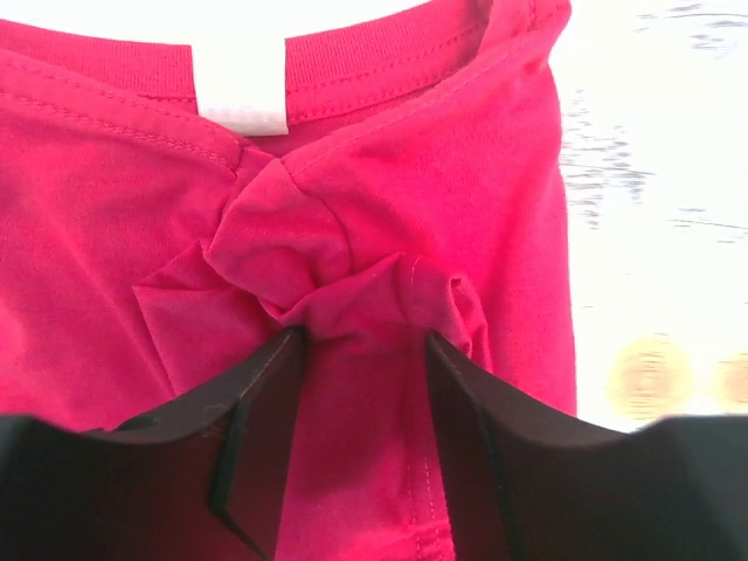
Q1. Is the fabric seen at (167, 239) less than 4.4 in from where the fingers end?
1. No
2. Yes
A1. 2

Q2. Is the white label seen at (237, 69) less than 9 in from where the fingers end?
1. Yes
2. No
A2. 1

